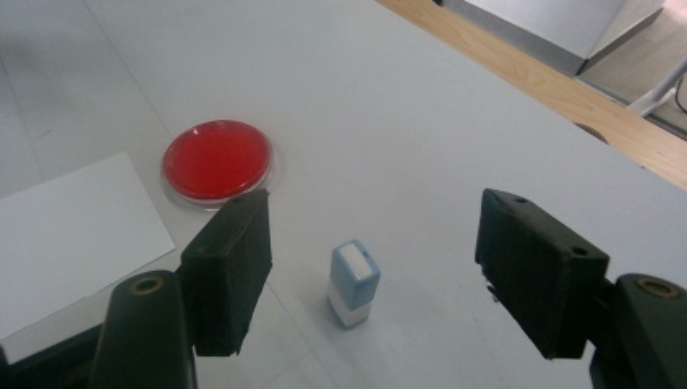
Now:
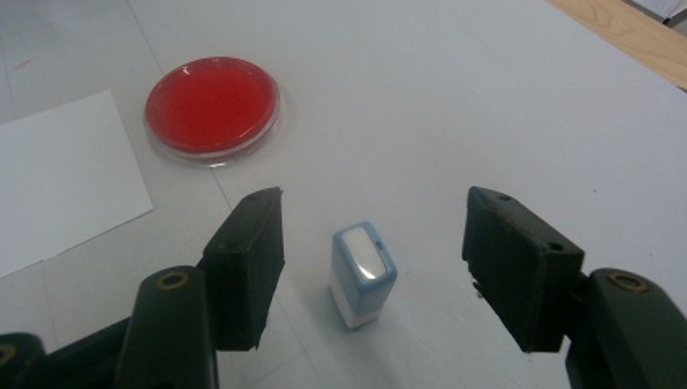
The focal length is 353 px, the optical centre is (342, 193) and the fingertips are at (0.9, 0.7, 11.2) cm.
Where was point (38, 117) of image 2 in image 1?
[64, 178]
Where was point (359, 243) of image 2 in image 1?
[352, 255]
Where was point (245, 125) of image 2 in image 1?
[246, 175]
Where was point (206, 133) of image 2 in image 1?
[214, 183]
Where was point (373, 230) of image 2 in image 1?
[361, 245]
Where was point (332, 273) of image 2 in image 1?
[331, 282]
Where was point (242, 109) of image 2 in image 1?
[243, 161]
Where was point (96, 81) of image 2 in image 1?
[113, 145]
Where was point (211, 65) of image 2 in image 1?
[215, 127]
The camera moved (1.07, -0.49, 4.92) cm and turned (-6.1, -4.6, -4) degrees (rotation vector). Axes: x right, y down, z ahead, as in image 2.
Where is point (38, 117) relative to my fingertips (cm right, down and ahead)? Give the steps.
Same point in image 1: (64, 178)
Lens distortion: small
Without the rotation = (64, 178) rotated by (6.1, 4.6, 4) degrees = (107, 124)
Disparity in x = 107 − 38 = 69 px
Pixels from centre = 107 − 342 = -235 px
Depth = (focal length × move right − pixels from centre × move ahead) / disparity = (353 × 1.07 − (-235) × 4.92) / 69 = (377.71 − (-1156.2)) / 69 = 1533.91 / 69 = 22.2 cm
Right of the camera ≈ -19.3 cm
Down from the camera ≈ -4.9 cm
Offset = (right, down, depth) − fingertips = (-19.3, -4.9, 22.2) − (0.9, 0.7, 11.2) = (-20.2, -5.6, 11.0) cm
Between the fingers? no
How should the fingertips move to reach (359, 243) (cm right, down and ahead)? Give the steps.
Same point in image 1: (352, 255)
Lens distortion: small
Without the rotation = (352, 255) rotated by (6.1, 4.6, 4) degrees = (377, 219)
Disparity in y = 219 − 243 = -24 px
Pixels from centre = 219 − 193 = 26 px
Depth = (focal length × move down − pixels from centre × move ahead) / disparity = (353 × (-0.49) − 26 × 4.92) / (-24) = (-172.97 − 127.92) / (-24) = -300.89 / (-24) = 12.5 cm
Right of the camera = (x − centre x) × depth / focal length = (359 − 342) × 12.5 / 353 = 0.6 cm
Down from the camera = (y − centre y) × depth / focal length = (243 − 193) × 12.5 / 353 = 1.8 cm
Offset = (right, down, depth) − fingertips = (0.6, 1.8, 12.5) − (0.9, 0.7, 11.2) = (-0.3, 1.1, 1.3) cm
Between the fingers? maybe
